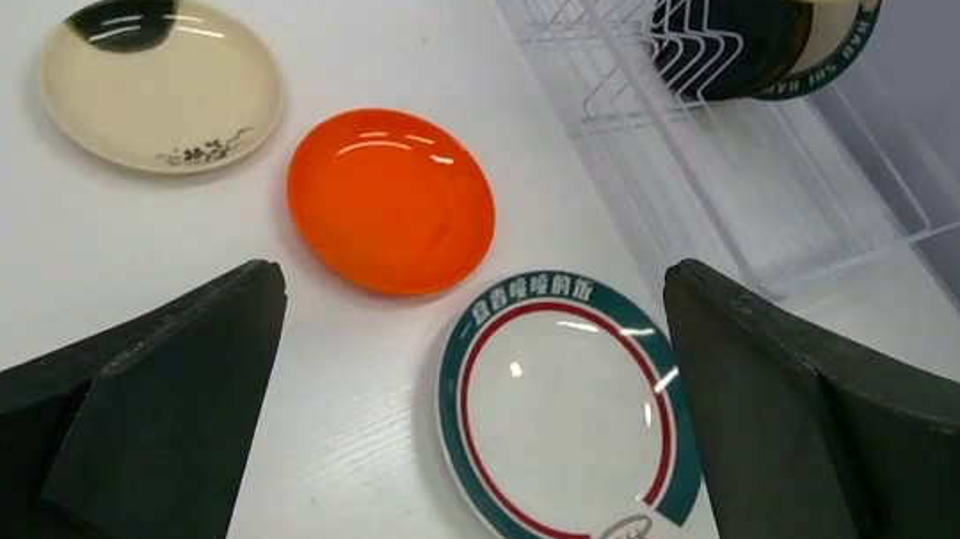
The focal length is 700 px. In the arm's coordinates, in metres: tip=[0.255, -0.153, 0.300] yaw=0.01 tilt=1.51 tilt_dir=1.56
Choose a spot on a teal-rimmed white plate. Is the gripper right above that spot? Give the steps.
Teal-rimmed white plate: at (560, 397)
Going straight down, the gripper lands at: (277, 511)
Gap right in the picture ≈ 0.175 m
Gap up in the picture ≈ 0.086 m
Picture right, in the arm's axes = (cos(yaw), sin(yaw)) = (cos(0.01), sin(0.01)) = (1.000, 0.010)
Picture up, in the arm's axes = (-sin(yaw), cos(yaw)) = (-0.010, 1.000)
Move = gap right * picture right + gap up * picture up = 0.175 * (1.000, 0.010) + 0.086 * (-0.010, 1.000) = (0.174, 0.088) m
Goal = tip + move = (0.255, -0.153) + (0.174, 0.088) = (0.429, -0.065) m
Length of the move = sqrt(0.174^2 + 0.088^2) = 0.195 m
Lined up (within 0.02 m)? 0.195 >= 0.02, so no
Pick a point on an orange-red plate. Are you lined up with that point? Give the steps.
Orange-red plate: at (386, 196)
Going straight down, the gripper lands at: (277, 511)
Gap right in the picture ≈ 0.039 m
Gap up in the picture ≈ 0.210 m
Picture right, in the arm's axes = (cos(yaw), sin(yaw)) = (cos(0.01), sin(0.01)) = (1.000, 0.010)
Picture up, in the arm's axes = (-sin(yaw), cos(yaw)) = (-0.010, 1.000)
Move = gap right * picture right + gap up * picture up = 0.039 * (1.000, 0.010) + 0.210 * (-0.010, 1.000) = (0.037, 0.210) m
Goal = tip + move = (0.255, -0.153) + (0.037, 0.210) = (0.292, 0.057) m
Length of the move = sqrt(0.037^2 + 0.210^2) = 0.213 m
Lined up (within 0.02 m)? 0.213 >= 0.02, so no
